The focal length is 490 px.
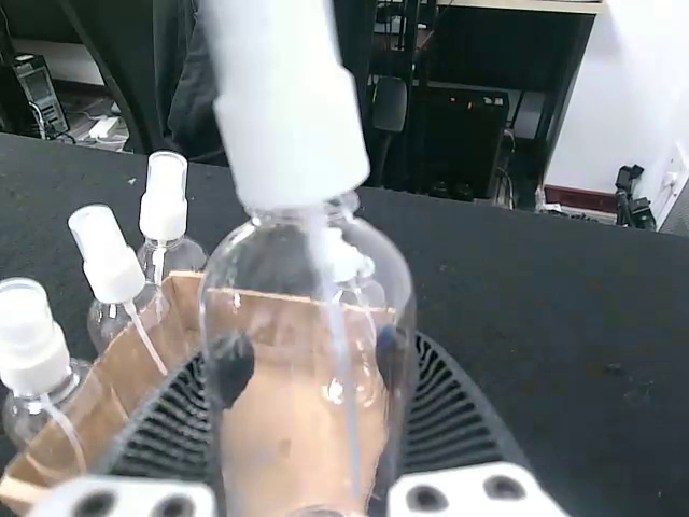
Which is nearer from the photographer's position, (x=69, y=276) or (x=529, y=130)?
(x=69, y=276)

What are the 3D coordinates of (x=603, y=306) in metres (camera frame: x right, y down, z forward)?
(0.183, 0.036, 0.339)

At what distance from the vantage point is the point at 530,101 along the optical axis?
1615 millimetres

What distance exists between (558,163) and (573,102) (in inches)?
8.06

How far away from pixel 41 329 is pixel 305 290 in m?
0.10

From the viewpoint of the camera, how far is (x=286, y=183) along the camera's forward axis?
0.09 m

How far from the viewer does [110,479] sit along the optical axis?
3.01 inches

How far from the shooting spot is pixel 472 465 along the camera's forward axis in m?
0.08

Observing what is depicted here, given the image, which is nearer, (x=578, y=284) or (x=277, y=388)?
(x=277, y=388)

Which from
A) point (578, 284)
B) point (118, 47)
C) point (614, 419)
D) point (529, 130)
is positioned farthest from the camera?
point (529, 130)

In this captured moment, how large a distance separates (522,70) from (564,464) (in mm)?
1535

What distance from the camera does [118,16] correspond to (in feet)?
2.07

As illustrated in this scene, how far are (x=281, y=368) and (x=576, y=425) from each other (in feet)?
0.78

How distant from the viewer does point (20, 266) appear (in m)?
0.38

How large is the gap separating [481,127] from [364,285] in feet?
5.07

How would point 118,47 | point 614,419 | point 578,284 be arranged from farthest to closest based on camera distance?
point 118,47, point 578,284, point 614,419

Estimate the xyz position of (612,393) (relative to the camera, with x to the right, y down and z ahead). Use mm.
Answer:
(161, 82, 289)

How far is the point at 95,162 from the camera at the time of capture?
0.49m

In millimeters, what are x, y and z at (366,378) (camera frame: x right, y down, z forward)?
(6, 26, 102)

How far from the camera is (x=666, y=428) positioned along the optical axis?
0.27 meters

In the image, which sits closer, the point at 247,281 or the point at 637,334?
the point at 247,281

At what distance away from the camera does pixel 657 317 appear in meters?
0.33

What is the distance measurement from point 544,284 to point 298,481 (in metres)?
0.30
